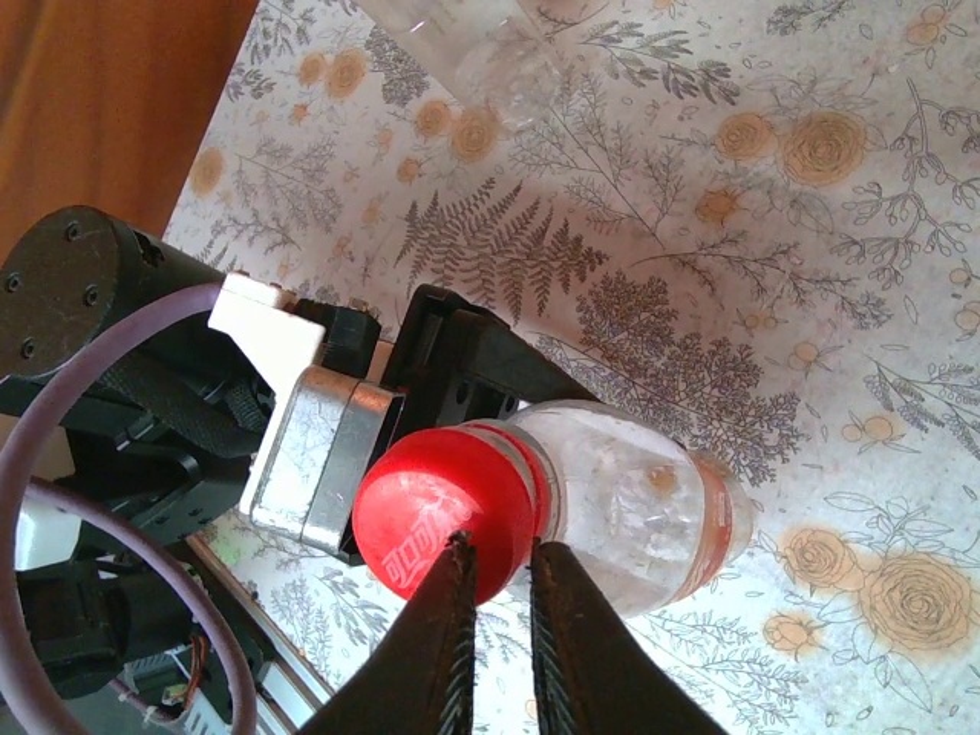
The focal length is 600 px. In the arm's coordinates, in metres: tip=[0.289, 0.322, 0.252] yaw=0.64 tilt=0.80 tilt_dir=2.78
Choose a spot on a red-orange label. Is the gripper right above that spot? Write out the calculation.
Red-orange label: at (715, 525)
Spot straight below the gripper: (504, 572)
Gap right in the image ~ 0.015 m
Gap up in the image ~ 0.000 m
Image right, in the arm's axes = (cos(yaw), sin(yaw)) = (cos(0.64), sin(0.64)) = (0.802, 0.597)
Image up, in the arm's axes = (-sin(yaw), cos(yaw)) = (-0.597, 0.802)
Move = gap right * image right + gap up * image up = 0.015 * (0.802, 0.597) + 0.000 * (-0.597, 0.802) = (0.012, 0.009) m
New position = tip + move = (0.289, 0.322) + (0.012, 0.009) = (0.301, 0.331) m
Distance to move = sqrt(0.012**2 + 0.009**2) = 0.015 m
Lined up (within 0.02 m)? 0.015 < 0.02, so yes
